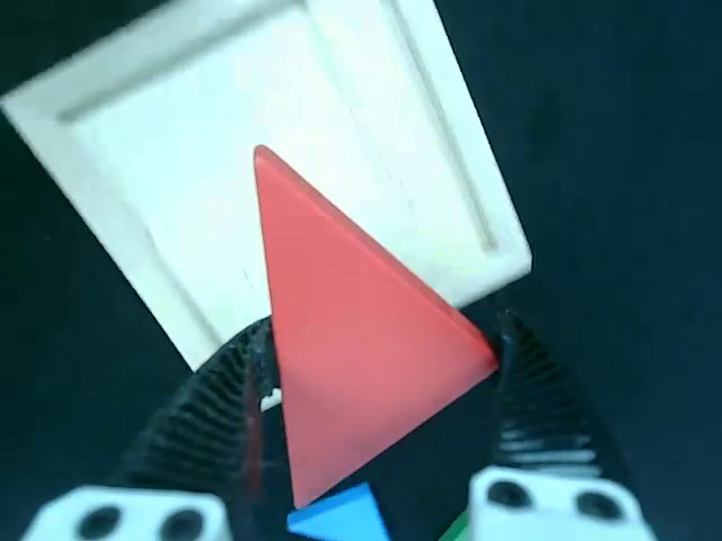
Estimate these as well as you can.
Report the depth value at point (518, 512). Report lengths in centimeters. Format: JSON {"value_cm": 7.4}
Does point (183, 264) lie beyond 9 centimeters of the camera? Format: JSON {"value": true}
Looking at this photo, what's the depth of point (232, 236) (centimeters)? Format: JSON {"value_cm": 17.1}
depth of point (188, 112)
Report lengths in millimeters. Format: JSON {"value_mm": 157}
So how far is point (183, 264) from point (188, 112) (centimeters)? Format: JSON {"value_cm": 4.9}
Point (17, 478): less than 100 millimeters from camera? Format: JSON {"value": false}
